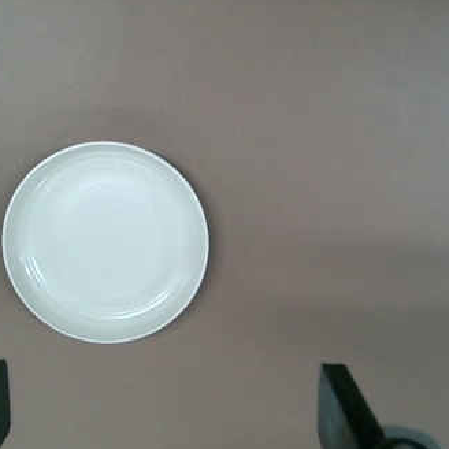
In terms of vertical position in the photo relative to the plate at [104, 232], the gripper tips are further down.
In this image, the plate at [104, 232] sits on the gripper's left.
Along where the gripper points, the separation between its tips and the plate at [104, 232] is 365 mm.
